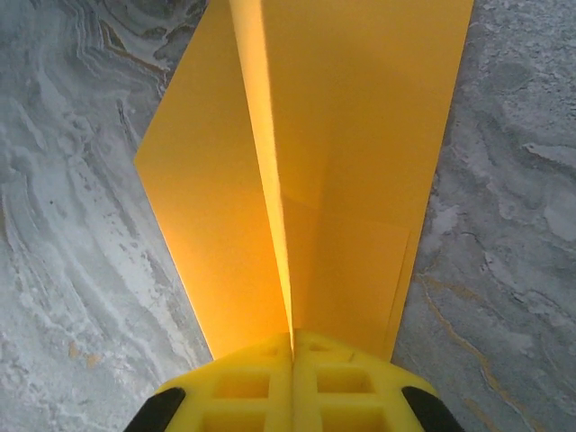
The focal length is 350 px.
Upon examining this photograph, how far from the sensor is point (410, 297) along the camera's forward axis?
0.317 ft

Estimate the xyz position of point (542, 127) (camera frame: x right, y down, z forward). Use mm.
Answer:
(76, -27, 104)

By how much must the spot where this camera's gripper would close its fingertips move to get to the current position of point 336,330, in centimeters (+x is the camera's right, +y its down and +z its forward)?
(1.2, -0.4, 0.3)

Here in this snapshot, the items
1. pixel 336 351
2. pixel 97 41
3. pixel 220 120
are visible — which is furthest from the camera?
pixel 97 41

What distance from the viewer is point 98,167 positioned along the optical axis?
126 millimetres

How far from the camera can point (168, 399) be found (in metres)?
0.061

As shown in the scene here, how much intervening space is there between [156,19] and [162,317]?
11.7 centimetres

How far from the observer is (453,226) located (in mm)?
100

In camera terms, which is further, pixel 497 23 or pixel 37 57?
pixel 37 57

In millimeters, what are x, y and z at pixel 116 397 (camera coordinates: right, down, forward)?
(-51, 53, 102)

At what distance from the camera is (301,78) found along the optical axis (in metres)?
0.118

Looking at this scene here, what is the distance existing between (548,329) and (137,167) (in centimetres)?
13.3

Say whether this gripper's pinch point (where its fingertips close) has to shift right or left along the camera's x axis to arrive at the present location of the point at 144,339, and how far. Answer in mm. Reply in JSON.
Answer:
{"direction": "left", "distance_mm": 45}

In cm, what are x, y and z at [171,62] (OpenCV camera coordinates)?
(-4.5, -5.9, 13.4)

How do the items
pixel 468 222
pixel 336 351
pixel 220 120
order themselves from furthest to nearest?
pixel 220 120
pixel 468 222
pixel 336 351

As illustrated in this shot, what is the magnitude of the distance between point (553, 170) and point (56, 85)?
0.179 meters

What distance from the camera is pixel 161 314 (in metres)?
0.107

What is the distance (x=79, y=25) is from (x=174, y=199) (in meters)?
0.096

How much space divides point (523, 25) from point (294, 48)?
0.075m

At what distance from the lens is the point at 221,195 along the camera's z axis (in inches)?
4.52

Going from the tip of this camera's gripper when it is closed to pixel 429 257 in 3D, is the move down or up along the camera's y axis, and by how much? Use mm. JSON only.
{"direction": "up", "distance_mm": 24}

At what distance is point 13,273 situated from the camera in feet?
0.392

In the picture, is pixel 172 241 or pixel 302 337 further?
pixel 172 241

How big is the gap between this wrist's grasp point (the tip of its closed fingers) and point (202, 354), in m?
0.028

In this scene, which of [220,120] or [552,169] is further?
[220,120]

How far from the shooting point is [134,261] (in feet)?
0.372

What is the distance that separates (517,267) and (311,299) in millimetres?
57
